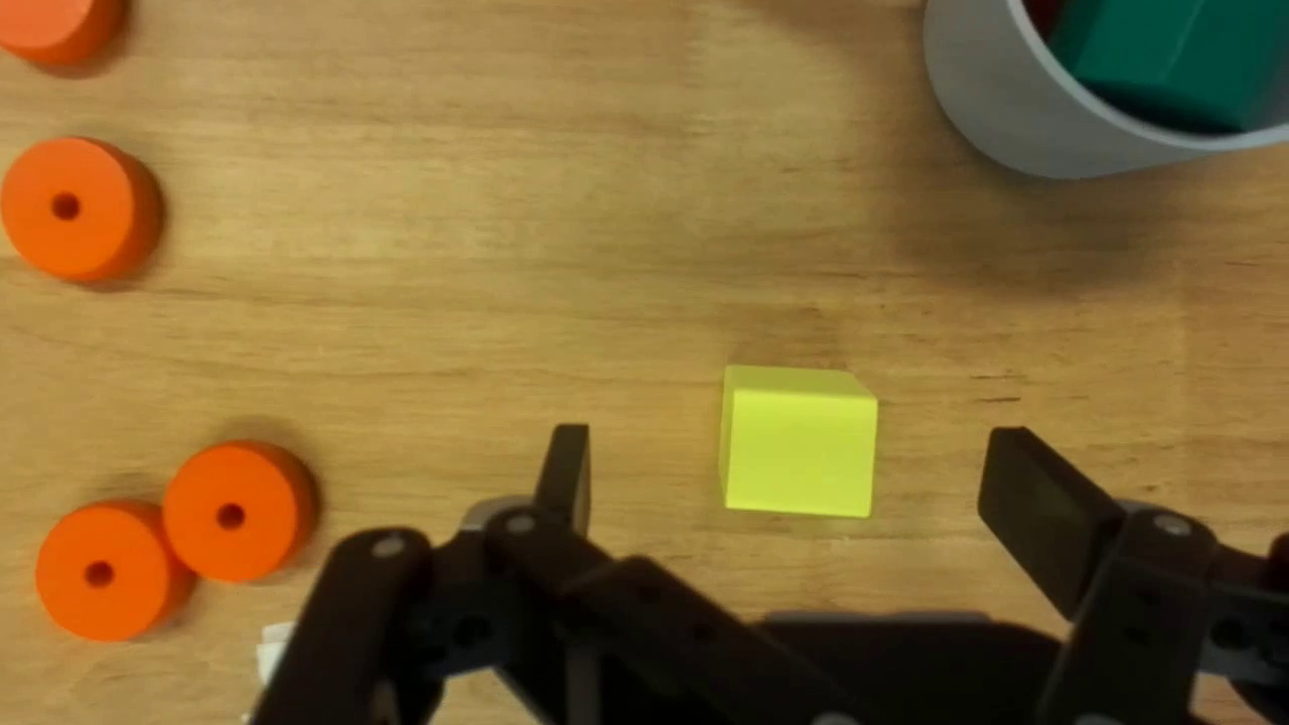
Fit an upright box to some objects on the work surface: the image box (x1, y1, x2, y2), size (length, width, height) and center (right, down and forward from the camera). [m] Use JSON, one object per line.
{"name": "yellow cube", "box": [720, 366, 878, 518], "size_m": [0.035, 0.033, 0.033], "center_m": [0.036, 0.018, 0.185]}

